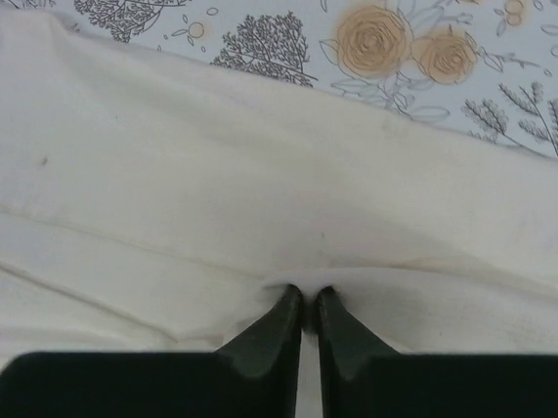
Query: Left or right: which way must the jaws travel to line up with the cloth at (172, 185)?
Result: Left
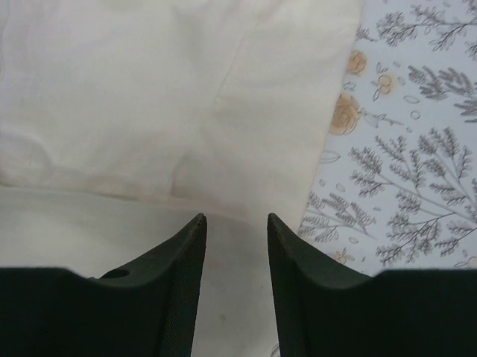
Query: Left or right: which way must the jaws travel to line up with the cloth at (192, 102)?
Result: Left
